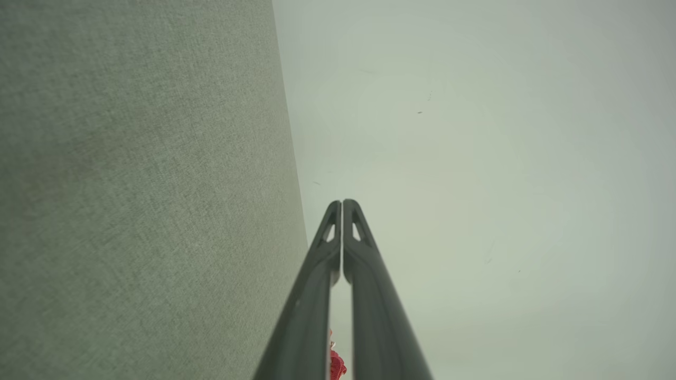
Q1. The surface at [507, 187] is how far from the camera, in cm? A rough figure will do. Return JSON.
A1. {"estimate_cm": 49}

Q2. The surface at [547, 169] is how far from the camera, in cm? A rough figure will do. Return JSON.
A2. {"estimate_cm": 46}

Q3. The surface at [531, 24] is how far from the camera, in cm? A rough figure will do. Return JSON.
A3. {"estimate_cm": 38}

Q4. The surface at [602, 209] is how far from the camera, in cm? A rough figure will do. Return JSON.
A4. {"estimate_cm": 49}

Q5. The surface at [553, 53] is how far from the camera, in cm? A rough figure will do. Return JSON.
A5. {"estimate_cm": 39}

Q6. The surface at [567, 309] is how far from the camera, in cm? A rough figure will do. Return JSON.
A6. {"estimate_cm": 61}

